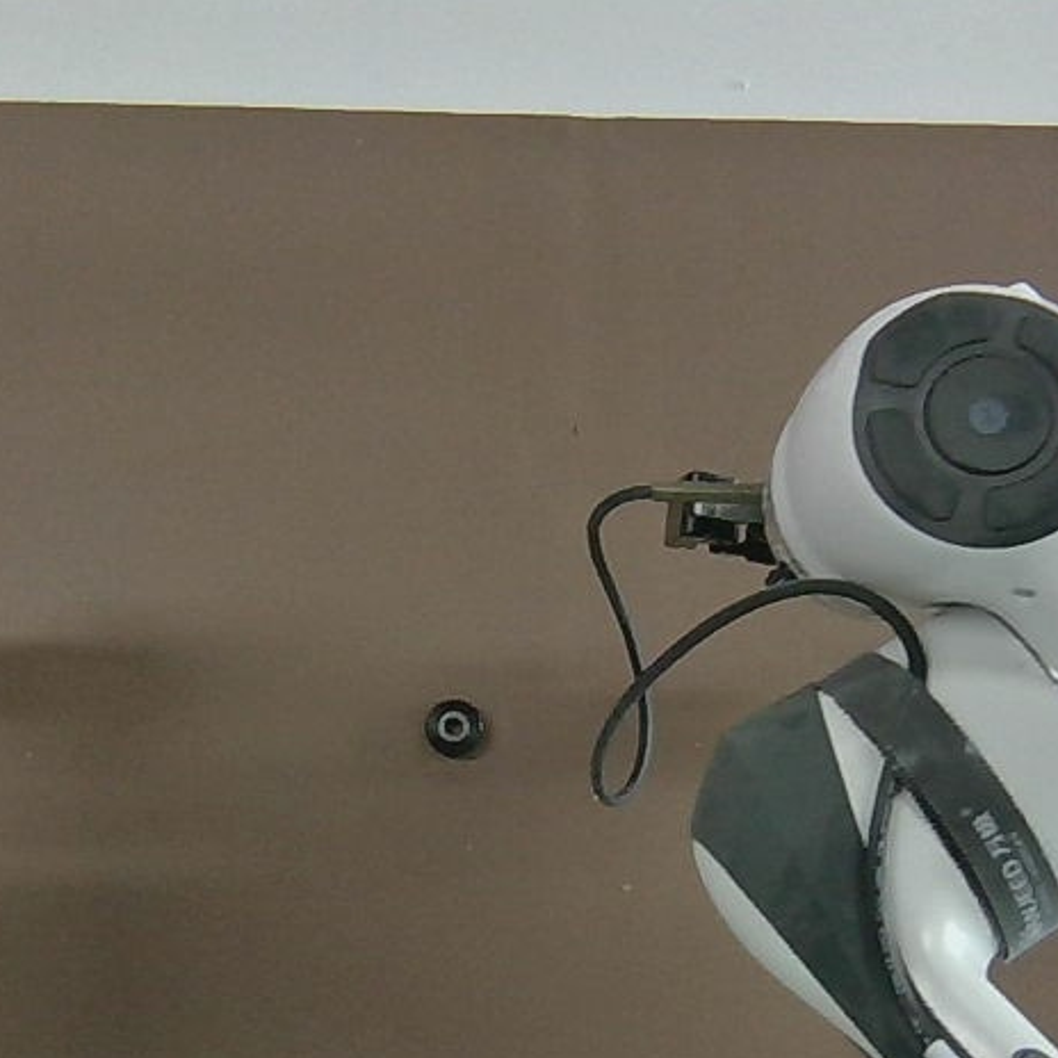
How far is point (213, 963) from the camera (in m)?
0.858
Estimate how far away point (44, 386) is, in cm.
90.0
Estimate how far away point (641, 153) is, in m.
0.927
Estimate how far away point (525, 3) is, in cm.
94.3
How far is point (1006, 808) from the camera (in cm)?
43.6
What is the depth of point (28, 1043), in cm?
85.3
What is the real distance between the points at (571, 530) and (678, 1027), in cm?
28.6
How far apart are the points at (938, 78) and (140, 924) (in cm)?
68.1
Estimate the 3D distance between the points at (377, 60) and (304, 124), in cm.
5.9
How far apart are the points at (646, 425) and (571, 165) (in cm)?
16.8
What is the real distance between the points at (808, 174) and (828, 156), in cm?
1.7
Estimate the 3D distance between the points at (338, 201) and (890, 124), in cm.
33.2
